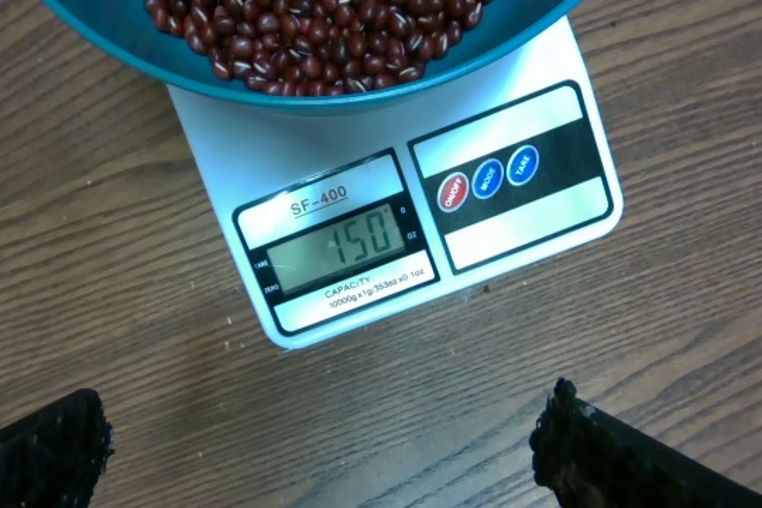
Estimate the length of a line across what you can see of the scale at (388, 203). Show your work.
True span: about 15.2 cm
Edge pixels: (220, 224), (590, 86)
Span in pixels = sqrt((590 - 220)^2 + (224 - 86)^2) = 395 px
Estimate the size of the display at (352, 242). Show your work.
True span: about 5.1 cm
Edge pixels: (276, 271), (396, 226)
Span in pixels = sqrt((396 - 276)^2 + (271 - 226)^2) = 128 px
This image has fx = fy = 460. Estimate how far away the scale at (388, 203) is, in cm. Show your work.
Depth = focal length * true span / span in pixels = 460 * 15.2 / 395 = 17.7 cm
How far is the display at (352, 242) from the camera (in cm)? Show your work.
Depth = focal length * true span / span in pixels = 460 * 5.1 / 128 = 18.3 cm
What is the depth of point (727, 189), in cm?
19.2
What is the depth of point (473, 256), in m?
0.18
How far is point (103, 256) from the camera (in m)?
0.20
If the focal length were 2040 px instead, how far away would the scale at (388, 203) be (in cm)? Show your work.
Depth = focal length * true span / span in pixels = 2040 * 15.2 / 395 = 78.5 cm
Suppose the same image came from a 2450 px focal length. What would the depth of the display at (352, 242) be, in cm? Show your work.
Depth = focal length * true span / span in pixels = 2450 * 5.1 / 128 = 97.6 cm
